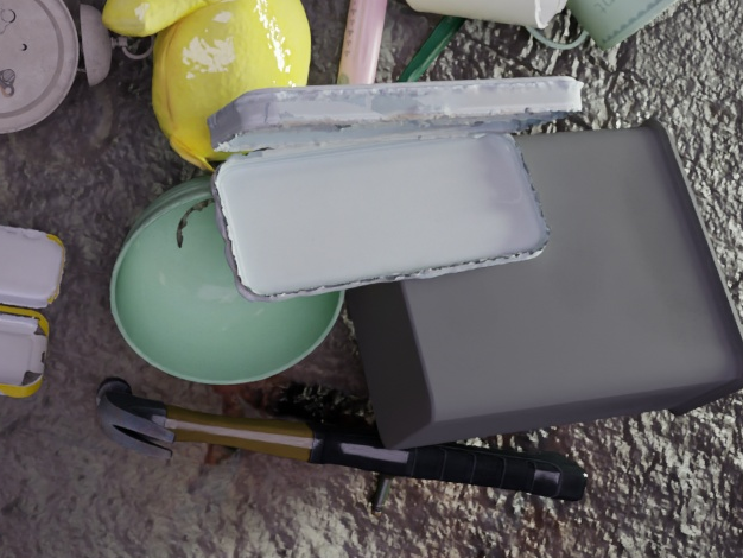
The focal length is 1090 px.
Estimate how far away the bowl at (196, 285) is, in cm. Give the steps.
Edge pixels: (136, 219), (301, 361)
Actual size ≈ 14.3 cm
Apparent size = √((301 - 136)² + (361 - 219)²) = 218 px
Distance = focal length × actual size / apparent size = 1090 × 14.3 / 218 = 71.5 cm
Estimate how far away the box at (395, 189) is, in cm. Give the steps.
Edge pixels: (208, 128), (582, 102)
Actual size ≈ 21.6 cm
Apparent size = √((582 - 208)² + (128 - 102)²) = 375 px
Distance = focal length × actual size / apparent size = 1090 × 21.6 / 375 = 62.8 cm
